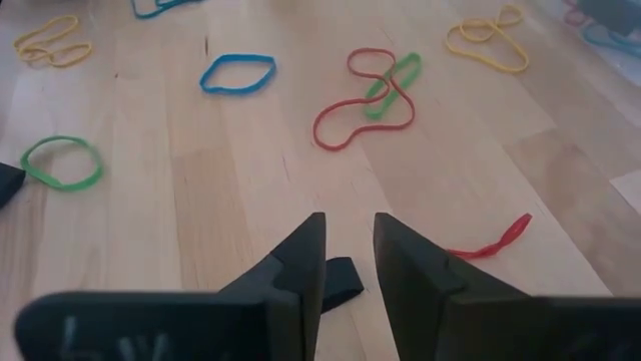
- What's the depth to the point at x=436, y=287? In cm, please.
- Maybe 6.3 cm.
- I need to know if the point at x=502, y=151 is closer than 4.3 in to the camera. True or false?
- false
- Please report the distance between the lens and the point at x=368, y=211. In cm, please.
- About 21.6 cm.
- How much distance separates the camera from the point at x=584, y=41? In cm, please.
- Its depth is about 28.0 cm.
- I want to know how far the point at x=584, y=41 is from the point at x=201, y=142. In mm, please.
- Just about 337 mm.
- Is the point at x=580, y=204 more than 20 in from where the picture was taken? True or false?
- false
